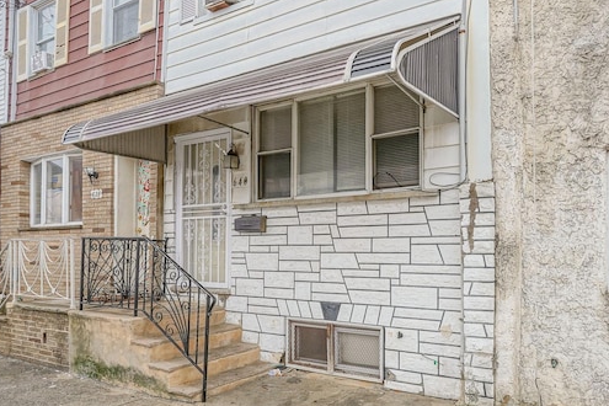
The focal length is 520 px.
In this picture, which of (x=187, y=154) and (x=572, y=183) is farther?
(x=187, y=154)

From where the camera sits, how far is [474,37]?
4.63m

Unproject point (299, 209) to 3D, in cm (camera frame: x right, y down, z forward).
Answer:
(-5, 7, 574)

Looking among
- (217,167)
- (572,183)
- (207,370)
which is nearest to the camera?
(572,183)

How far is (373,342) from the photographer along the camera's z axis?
5.26 m

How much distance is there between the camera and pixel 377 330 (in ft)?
17.0

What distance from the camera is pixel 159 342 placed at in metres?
5.32

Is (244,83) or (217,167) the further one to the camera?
(217,167)

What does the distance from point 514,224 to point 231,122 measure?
356cm

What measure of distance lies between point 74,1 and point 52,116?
1897 mm

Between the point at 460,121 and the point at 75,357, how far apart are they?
484 cm

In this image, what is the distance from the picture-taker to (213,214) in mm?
6696

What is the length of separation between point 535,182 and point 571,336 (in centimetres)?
124

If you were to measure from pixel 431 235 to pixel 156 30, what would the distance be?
4.90 meters

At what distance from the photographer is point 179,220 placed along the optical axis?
703 cm

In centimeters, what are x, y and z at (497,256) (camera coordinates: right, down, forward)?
(160, 44, 440)

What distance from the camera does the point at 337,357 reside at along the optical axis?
549cm

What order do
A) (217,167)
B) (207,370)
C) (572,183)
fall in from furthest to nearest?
1. (217,167)
2. (207,370)
3. (572,183)

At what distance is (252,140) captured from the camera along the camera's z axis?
6239 millimetres

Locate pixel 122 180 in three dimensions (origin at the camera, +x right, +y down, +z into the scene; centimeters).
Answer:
(-255, -32, 730)

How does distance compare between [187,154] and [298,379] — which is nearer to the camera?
[298,379]

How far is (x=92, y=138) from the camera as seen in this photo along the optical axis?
5949 mm

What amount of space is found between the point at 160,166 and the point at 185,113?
89.9 inches
